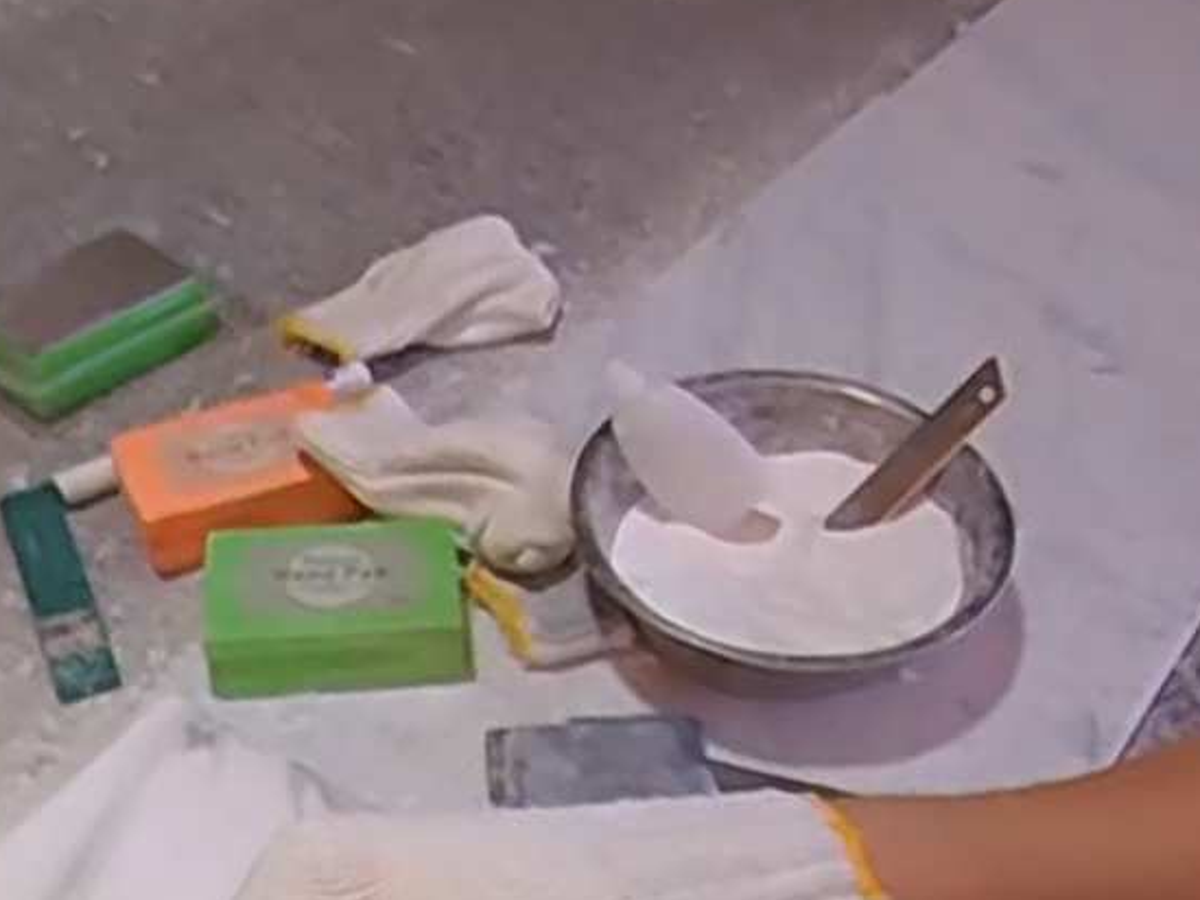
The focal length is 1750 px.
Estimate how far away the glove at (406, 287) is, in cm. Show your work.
Endpoints: (279, 330), (553, 272)
Real size ≈ 12.8 cm
Size in pixels = sqrt((553 - 279)^2 + (330 - 272)^2) = 280 px
Depth = focal length * real size / size in pixels = 1750 * 12.8 / 280 = 80.0 cm
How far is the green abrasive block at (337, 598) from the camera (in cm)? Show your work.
Endpoints: (201, 620), (467, 600)
Real size ≈ 10.0 cm
Size in pixels = sqrt((467 - 201)^2 + (620 - 600)^2) = 267 px
Depth = focal length * real size / size in pixels = 1750 * 10.0 / 267 = 65.5 cm
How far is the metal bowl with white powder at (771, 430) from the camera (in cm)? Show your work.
Endpoints: (571, 526), (1015, 526)
Real size ≈ 17.1 cm
Size in pixels = 1015 - 571 = 444 px
Depth = focal length * real size / size in pixels = 1750 * 17.1 / 444 = 67.4 cm
